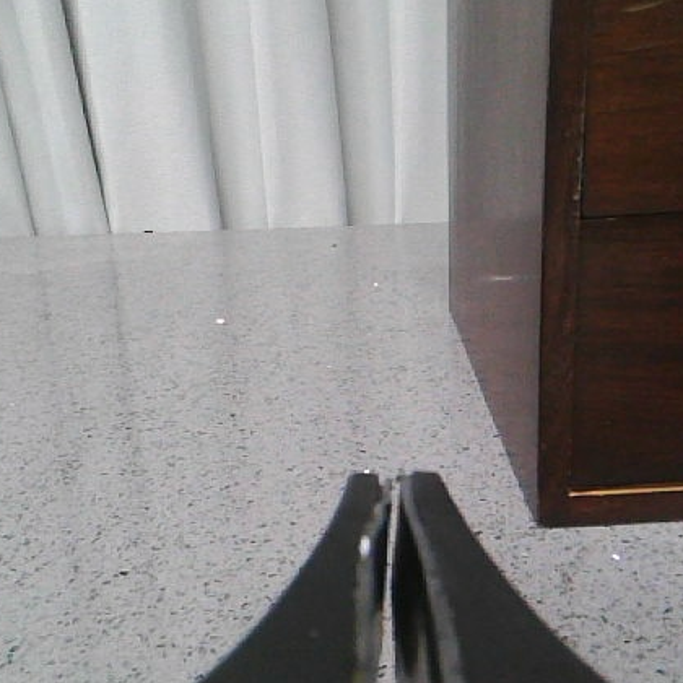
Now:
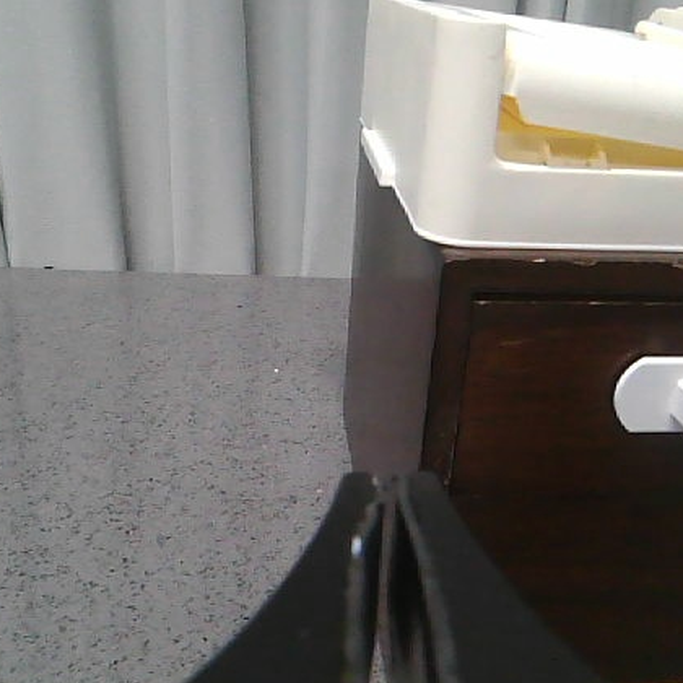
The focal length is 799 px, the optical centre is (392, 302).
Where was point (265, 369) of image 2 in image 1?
[365, 284]
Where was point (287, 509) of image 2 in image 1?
[398, 376]
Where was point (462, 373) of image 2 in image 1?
[585, 50]
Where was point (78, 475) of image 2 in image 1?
[183, 362]
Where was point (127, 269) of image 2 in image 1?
[223, 228]
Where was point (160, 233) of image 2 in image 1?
[252, 189]
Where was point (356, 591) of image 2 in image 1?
on the gripper
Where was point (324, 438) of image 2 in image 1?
[431, 327]
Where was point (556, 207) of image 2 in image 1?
out of view
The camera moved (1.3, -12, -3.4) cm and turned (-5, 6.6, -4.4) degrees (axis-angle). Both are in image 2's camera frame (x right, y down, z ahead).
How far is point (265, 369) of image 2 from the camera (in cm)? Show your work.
Match in image 1: (365, 284)
Lens distortion: small
With the camera's turn undone = (365, 284) rotated by (5, -6.6, 4.4) degrees = (276, 208)
Shift in y = 208 - 369 = -161 px
Pixels from centre = 208 - 302 = -94 px
Depth = (focal length * move down - pixels from centre * move ahead) / shift = (799 * (-12) - (-94) * (-3.4)) / (-161) = (-9588 - 319.6) / (-161) = -9907.6 / (-161) = 61.5 cm
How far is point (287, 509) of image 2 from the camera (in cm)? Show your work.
Match in image 1: (398, 376)
Lens distortion: small
With the camera's turn undone = (398, 376) rotated by (5, -6.6, 4.4) degrees = (303, 303)
Shift in y = 303 - 509 = -206 px
Pixels from centre = 303 - 302 = 1 px
Depth = (focal length * move down - pixels from centre * move ahead) / shift = (799 * (-12) - 1 * (-3.4)) / (-206) = (-9588 - (-3.4)) / (-206) = -9584.6 / (-206) = 46.5 cm
